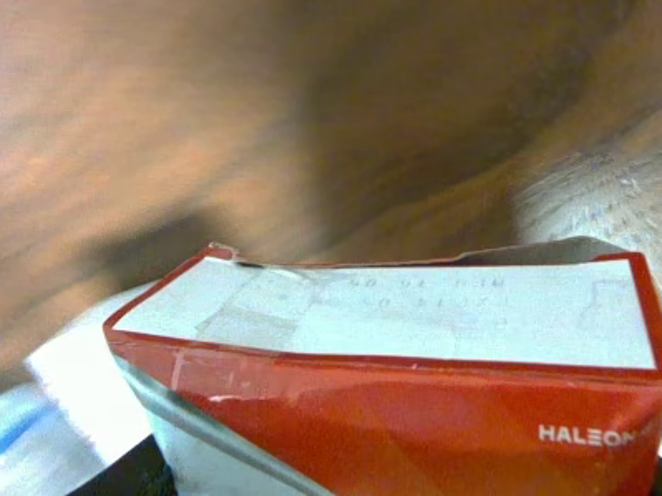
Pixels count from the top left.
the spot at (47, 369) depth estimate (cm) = 20.5
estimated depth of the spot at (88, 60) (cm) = 14.6
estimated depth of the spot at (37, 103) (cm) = 15.7
